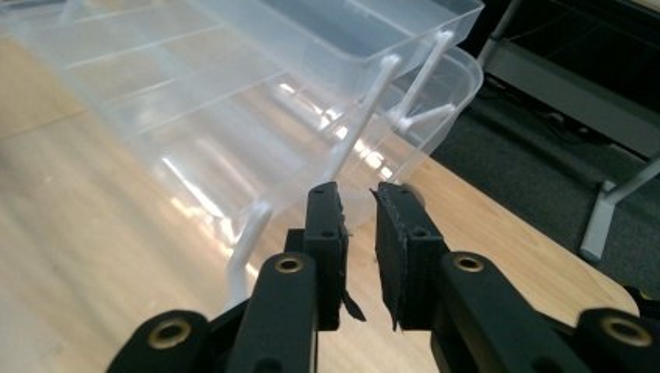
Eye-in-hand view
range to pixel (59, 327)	9 in
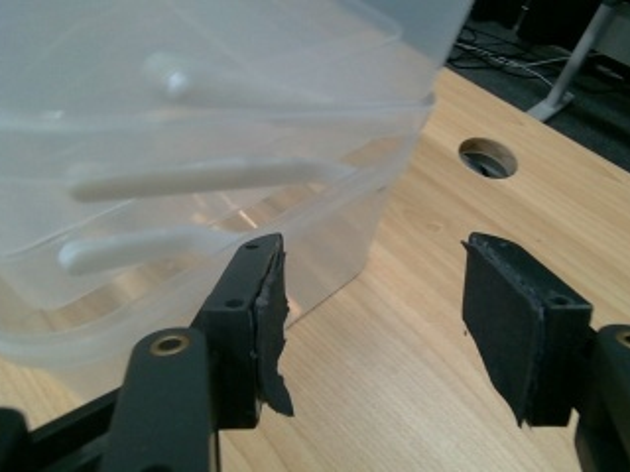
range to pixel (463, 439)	8 in
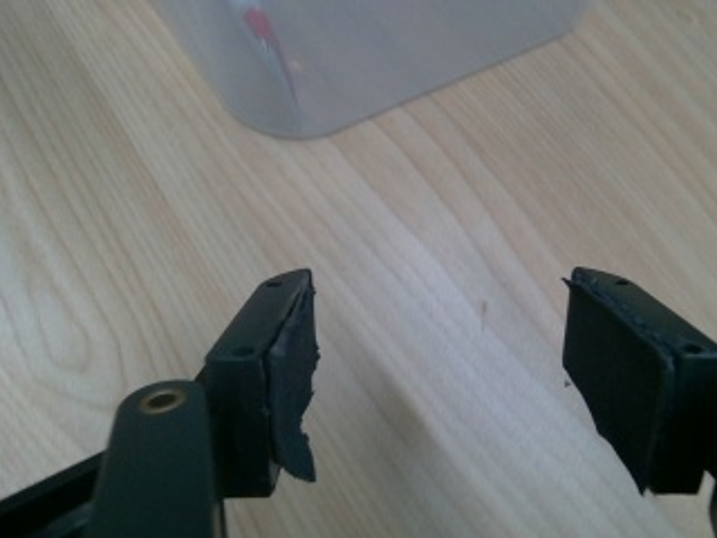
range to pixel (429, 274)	6 in
